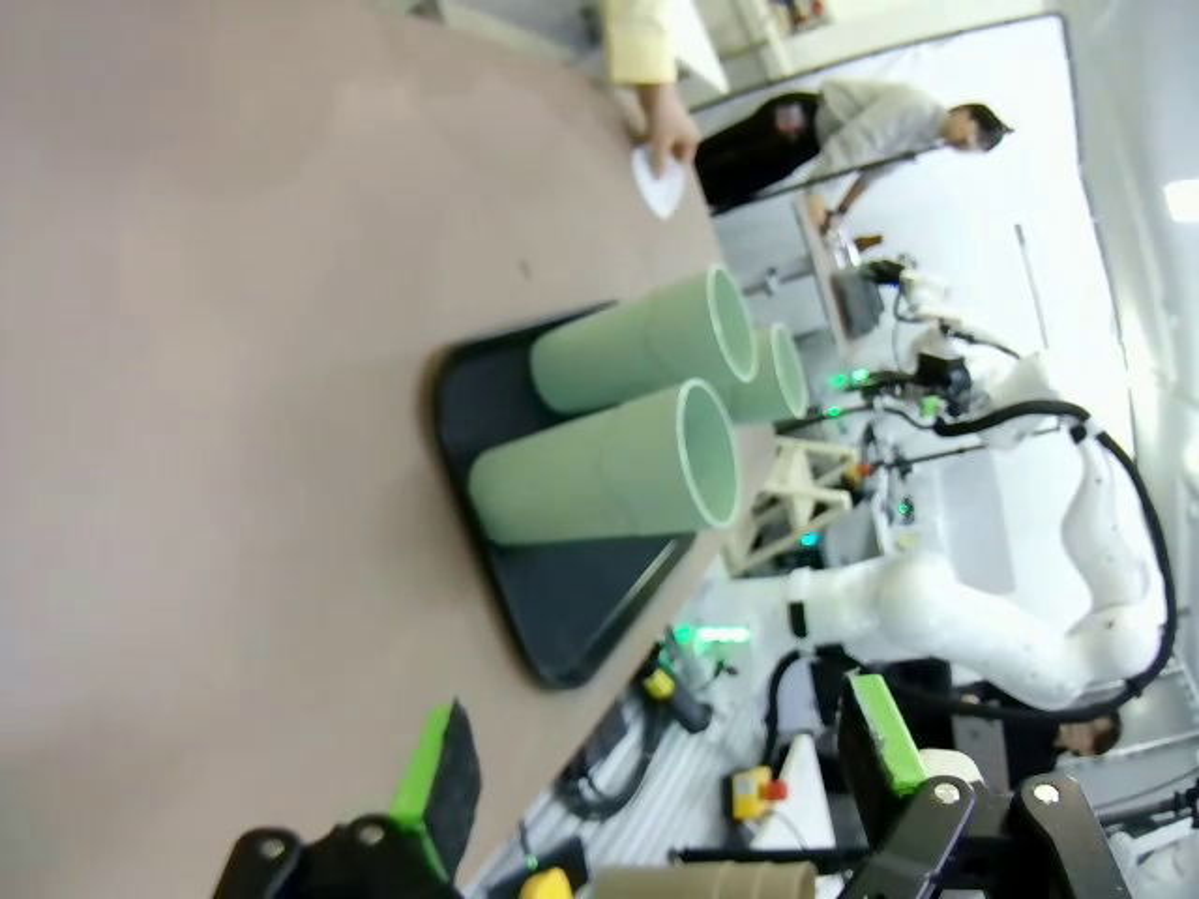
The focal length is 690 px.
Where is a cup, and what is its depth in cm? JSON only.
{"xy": [664, 338], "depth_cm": 46.3}
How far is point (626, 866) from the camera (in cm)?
71.8
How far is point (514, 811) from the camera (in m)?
0.415
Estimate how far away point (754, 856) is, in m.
0.675
